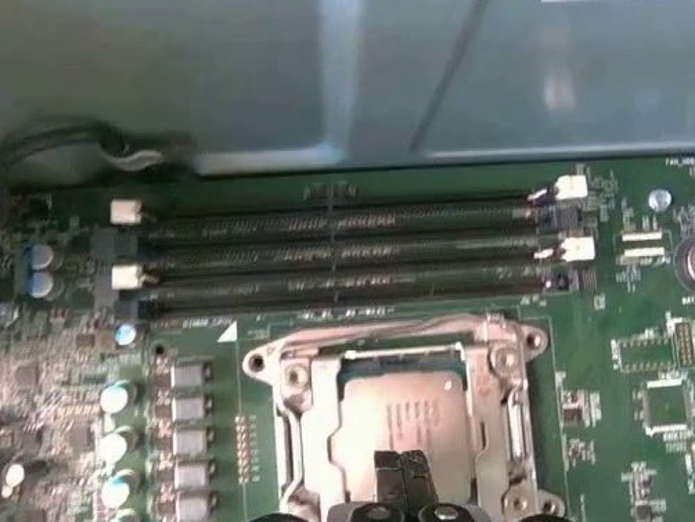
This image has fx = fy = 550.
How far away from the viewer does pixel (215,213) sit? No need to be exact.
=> About 7in.
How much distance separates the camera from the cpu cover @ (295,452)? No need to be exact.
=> About 7in.
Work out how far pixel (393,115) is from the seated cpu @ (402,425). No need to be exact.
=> About 4in.
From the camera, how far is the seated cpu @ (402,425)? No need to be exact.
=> About 7in.
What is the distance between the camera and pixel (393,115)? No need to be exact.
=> About 6in.
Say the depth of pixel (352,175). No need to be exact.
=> About 8in.
